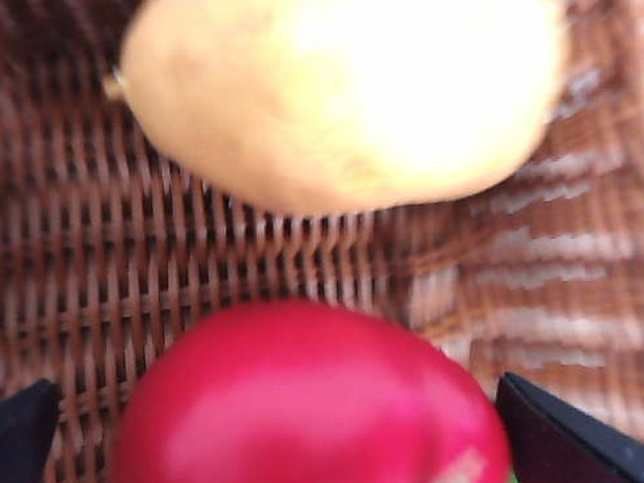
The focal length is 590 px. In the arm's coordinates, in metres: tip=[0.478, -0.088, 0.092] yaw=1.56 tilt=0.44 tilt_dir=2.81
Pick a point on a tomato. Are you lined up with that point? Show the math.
Tomato: pixel (310, 439)
Going straight down, the gripper lands at: (284, 393)
Offset right in the picture: about -0.001 m
Offset up in the picture: about -0.002 m
Picture right, in the arm's axes = (cos(yaw), sin(yaw)) = (cos(1.56), sin(1.56)) = (0.011, 1.000)
Picture up, in the arm's axes = (-sin(yaw), cos(yaw)) = (-1.000, 0.011)
Move = offset right * picture right + offset up * picture up = -0.001 * (0.011, 1.000) + (-0.002) * (-1.000, 0.011) = (0.002, -0.001) m
New position = tip + move = (0.478, -0.088) + (0.002, -0.001) = (0.480, -0.089) m
Length of the move = sqrt(0.002^2 + (-0.001)^2) = 0.002 m
Lined up (within 0.02 m)? 0.002 < 0.02, so yes
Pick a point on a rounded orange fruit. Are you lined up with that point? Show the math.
Rounded orange fruit: pixel (342, 66)
Going straight down, the gripper lands at: (284, 393)
Offset right in the picture: about 0.007 m
Offset up in the picture: about 0.062 m
Picture right, in the arm's axes = (cos(yaw), sin(yaw)) = (cos(1.56), sin(1.56)) = (0.011, 1.000)
Picture up, in the arm's axes = (-sin(yaw), cos(yaw)) = (-1.000, 0.011)
Move = offset right * picture right + offset up * picture up = 0.007 * (0.011, 1.000) + 0.062 * (-1.000, 0.011) = (-0.062, 0.008) m
New position = tip + move = (0.478, -0.088) + (-0.062, 0.008) = (0.416, -0.080) m
Length of the move = sqrt((-0.062)^2 + 0.008^2) = 0.063 m
Lined up (within 0.02 m)? 0.063 >= 0.02, so no
